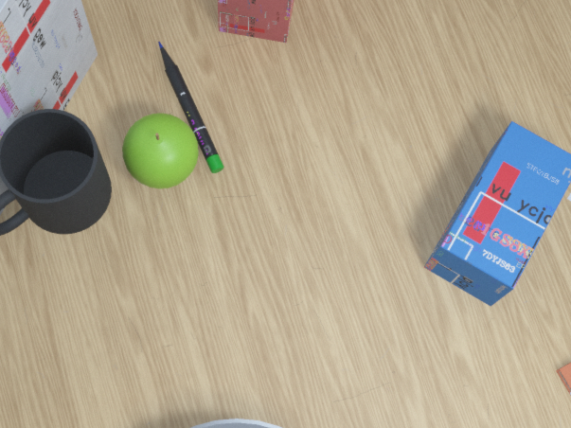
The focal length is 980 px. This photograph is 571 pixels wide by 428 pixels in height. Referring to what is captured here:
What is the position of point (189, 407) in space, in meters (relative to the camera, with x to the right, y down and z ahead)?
(-0.079, 0.160, 0.812)

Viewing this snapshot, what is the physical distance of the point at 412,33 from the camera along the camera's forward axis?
0.919 metres

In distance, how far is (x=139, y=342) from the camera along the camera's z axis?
825 millimetres

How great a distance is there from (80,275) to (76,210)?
6.9cm

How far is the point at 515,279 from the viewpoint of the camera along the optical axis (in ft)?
2.558

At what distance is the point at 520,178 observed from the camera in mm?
804

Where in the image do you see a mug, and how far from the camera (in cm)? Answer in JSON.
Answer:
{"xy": [49, 170], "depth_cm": 85.9}

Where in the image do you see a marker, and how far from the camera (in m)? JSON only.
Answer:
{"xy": [191, 113], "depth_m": 0.872}

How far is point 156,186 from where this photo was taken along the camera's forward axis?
83.1cm

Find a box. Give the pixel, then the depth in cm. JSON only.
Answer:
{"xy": [503, 215], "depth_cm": 79.4}

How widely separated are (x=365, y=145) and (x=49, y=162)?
11.08 inches

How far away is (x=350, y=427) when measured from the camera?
0.814 m

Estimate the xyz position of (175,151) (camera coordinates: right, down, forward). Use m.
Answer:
(-0.091, -0.052, 0.815)

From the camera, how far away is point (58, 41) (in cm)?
79.2

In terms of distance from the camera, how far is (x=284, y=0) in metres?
0.833
